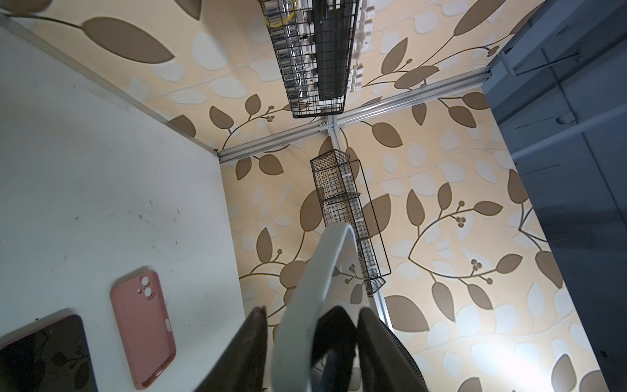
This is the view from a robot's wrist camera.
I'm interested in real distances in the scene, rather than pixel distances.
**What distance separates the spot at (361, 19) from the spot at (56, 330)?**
47 centimetres

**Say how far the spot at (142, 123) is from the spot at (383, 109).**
68 centimetres

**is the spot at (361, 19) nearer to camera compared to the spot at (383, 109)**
yes

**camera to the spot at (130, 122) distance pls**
42 centimetres

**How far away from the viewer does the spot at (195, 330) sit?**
45 centimetres

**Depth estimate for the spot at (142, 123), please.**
45 centimetres

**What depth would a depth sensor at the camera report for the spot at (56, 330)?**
24 centimetres

